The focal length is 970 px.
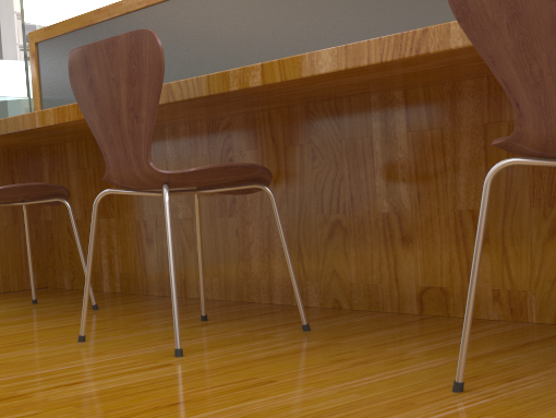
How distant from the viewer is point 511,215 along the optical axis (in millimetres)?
2156

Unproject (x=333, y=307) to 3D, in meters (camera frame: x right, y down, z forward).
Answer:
(0.15, 0.27, 2.63)

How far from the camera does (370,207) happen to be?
2.49 m

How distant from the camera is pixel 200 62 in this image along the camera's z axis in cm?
309

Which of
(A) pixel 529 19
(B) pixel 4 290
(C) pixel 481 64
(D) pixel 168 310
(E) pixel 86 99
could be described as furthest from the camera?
(B) pixel 4 290

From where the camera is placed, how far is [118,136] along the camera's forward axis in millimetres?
2180

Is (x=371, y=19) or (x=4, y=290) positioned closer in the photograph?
(x=371, y=19)

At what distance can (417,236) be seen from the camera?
2376 mm

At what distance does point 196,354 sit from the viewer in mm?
2029

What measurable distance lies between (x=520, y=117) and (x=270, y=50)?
4.90 ft

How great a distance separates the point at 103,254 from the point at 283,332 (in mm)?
1448

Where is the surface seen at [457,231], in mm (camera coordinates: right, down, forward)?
(426, 54, 2278)

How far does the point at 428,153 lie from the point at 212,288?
0.99 meters

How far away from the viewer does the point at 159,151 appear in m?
3.22

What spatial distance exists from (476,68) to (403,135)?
1.38ft

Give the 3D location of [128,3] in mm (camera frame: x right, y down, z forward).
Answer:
(-514, -705, 3373)

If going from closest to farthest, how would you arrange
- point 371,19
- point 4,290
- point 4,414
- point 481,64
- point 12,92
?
point 4,414, point 481,64, point 371,19, point 4,290, point 12,92

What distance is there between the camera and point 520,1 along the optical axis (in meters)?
1.37

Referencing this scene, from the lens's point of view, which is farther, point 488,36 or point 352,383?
point 352,383

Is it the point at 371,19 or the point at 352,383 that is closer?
the point at 352,383

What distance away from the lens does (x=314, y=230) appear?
266 centimetres

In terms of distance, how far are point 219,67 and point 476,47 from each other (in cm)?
165

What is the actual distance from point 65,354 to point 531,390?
1.10m
